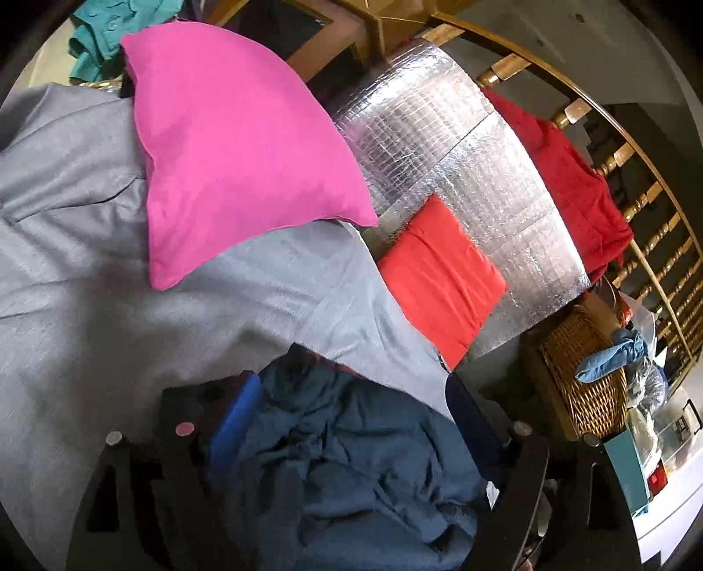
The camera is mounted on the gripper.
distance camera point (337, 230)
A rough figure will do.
About 43 centimeters from the camera.
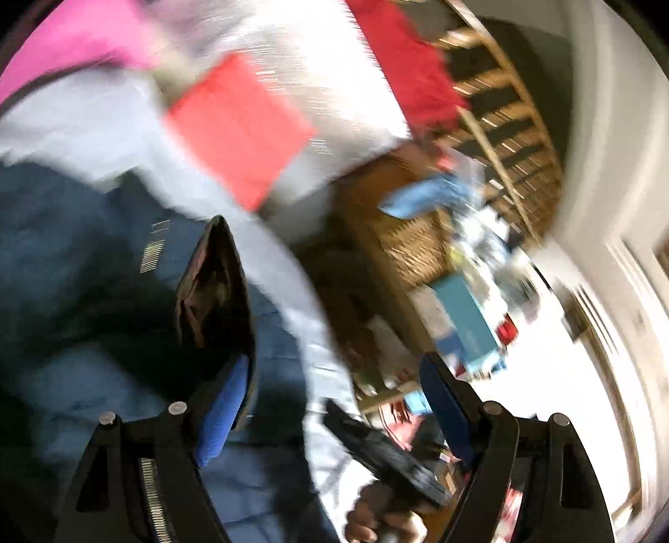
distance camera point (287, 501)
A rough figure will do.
About 22 centimeters from the camera.
